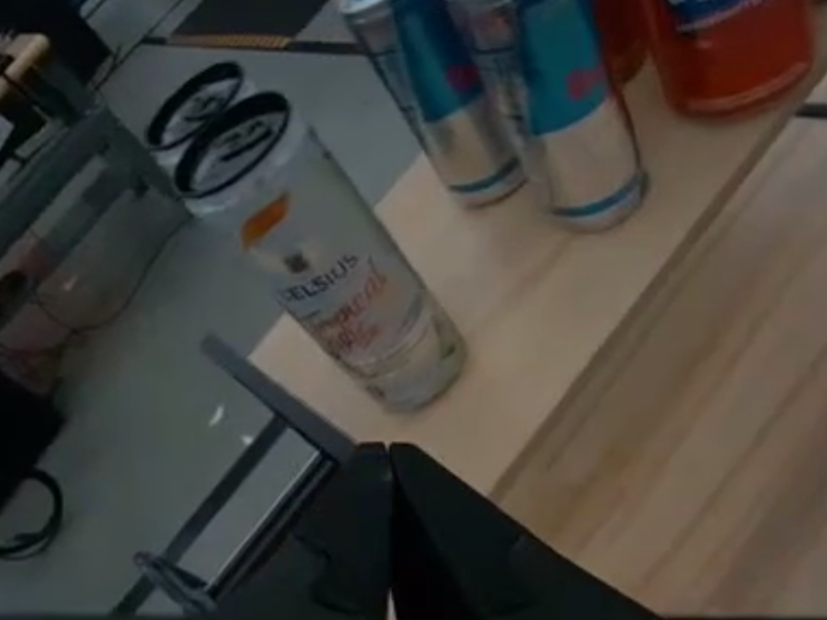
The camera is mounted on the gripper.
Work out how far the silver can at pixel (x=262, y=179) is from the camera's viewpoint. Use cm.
About 24.7 centimetres from the camera.

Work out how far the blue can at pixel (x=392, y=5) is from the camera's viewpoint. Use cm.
About 31.7 centimetres from the camera.

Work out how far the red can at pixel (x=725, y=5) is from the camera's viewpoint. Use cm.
About 29.2 centimetres from the camera.

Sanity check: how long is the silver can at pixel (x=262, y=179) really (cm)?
I'd put the silver can at pixel (x=262, y=179) at 15.8 centimetres.

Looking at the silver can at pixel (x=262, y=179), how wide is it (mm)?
That'd be about 52 millimetres.

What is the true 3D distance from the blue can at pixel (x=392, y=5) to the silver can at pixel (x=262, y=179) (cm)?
Estimated: 13.0 centimetres.

